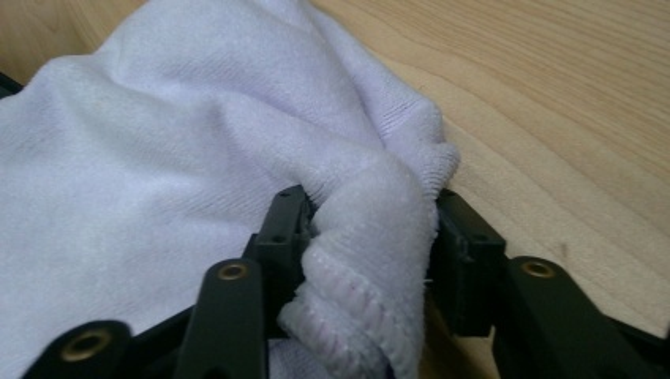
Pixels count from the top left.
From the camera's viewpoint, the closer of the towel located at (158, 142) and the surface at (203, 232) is the surface at (203, 232).
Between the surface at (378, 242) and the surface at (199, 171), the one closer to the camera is the surface at (378, 242).
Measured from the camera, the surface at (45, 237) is fourteen centimetres away.
